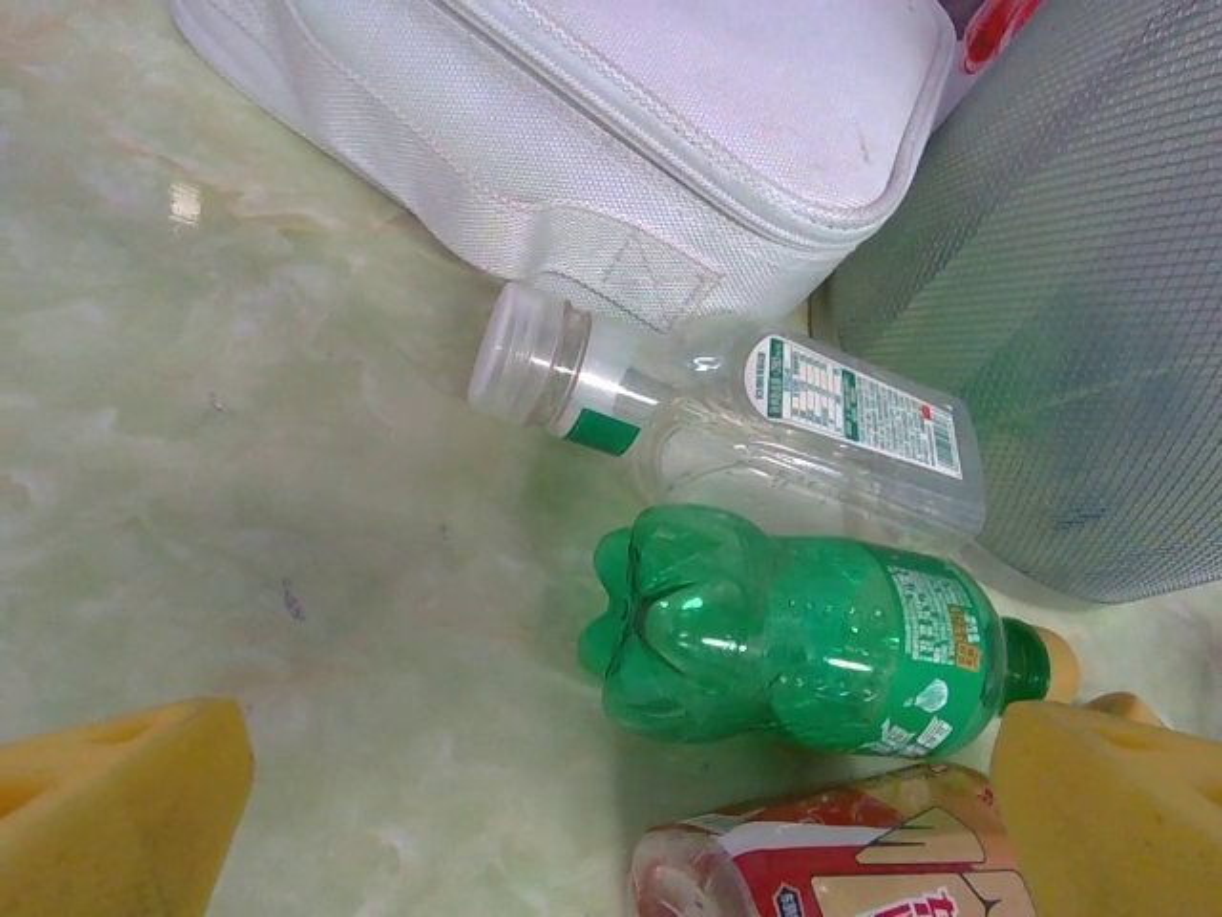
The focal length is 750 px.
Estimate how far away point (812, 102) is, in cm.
23.3
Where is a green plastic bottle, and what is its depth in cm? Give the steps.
Position in the image: (837, 644)
Endpoints: (815, 746), (849, 541)
Apparent size = √((849 - 815)² + (746 - 541)²) = 208 px
Real size ≈ 5.5 cm
Depth = focal length · real size / apparent size = 750 · 5.5 / 208 = 19.8 cm
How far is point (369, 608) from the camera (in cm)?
20.0
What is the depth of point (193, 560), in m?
0.187
